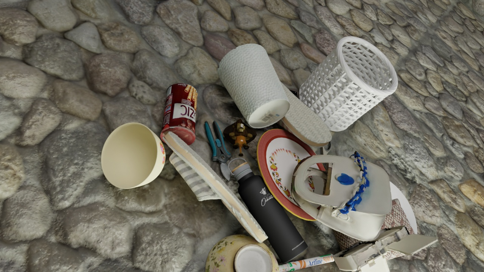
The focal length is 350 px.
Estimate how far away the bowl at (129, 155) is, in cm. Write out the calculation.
Opposite edges: (133, 122), (133, 188)
True size ≈ 12.2 cm
Size in pixels = 188 - 122 = 66 px
Depth = focal length × true size / size in pixels = 350 × 12.2 / 66 = 64.7 cm
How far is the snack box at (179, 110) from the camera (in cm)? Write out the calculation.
Opposite edges: (190, 84), (182, 139)
True size ≈ 11.8 cm
Size in pixels = √((190 - 182)² + (139 - 84)²) = 56 px
Depth = focal length × true size / size in pixels = 350 × 11.8 / 56 = 73.8 cm
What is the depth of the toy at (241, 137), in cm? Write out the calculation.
Opposite edges: (229, 125), (247, 149)
True size ≈ 6.8 cm
Size in pixels = √((247 - 229)² + (149 - 125)²) = 30 px
Depth = focal length × true size / size in pixels = 350 × 6.8 / 30 = 79.3 cm
